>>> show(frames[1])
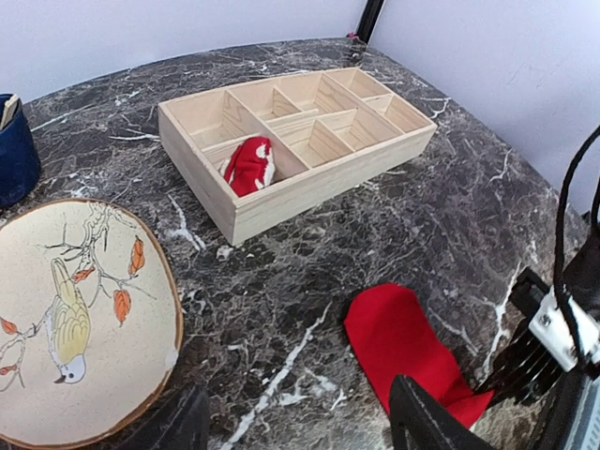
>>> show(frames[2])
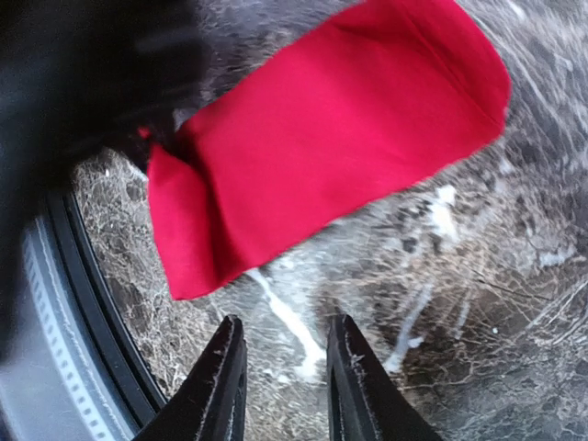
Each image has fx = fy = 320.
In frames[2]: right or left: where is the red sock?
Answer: Right.
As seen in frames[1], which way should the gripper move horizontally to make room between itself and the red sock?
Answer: Left.
